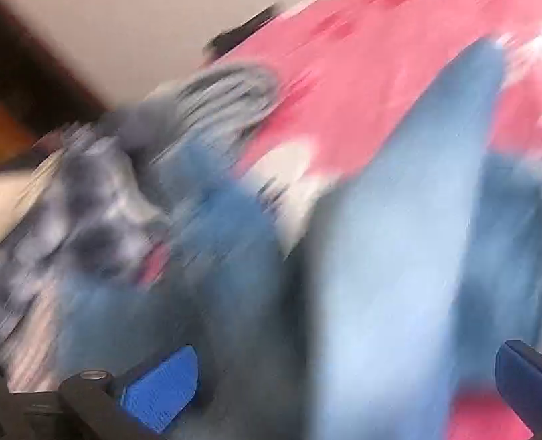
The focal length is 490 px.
1. Next: depth of pixel column 106, row 11 minus depth of pixel column 111, row 256. A rough figure will do. Tell me briefly.
Pixel column 106, row 11 sits 1332mm further back.
2. Could you estimate how far pixel column 121, row 386 is from the camera? A rough figure will do. Tell me briefly.
About 99mm.
3. Camera distance of pixel column 257, row 34? A rough figure will do. Tell me briefly.
Pixel column 257, row 34 sits about 920mm away.
4. How far does pixel column 56, row 248 lie from the point of view of this shot? A rough figure will do. Tell me briefly.
About 503mm.
5. Looking at this photo, what's the depth of pixel column 51, row 293? A rough figure will do. Tell me briefly.
Around 502mm.
6. How far into the scene is pixel column 537, row 37, counting from the camera? A rough figure will do. Tell me briefly.
I'd say 371mm.
7. Compute the norm of the vector from pixel column 537, row 37 to pixel column 121, row 386. A rough figure will do. Tell me briefly.
Approximately 421mm.
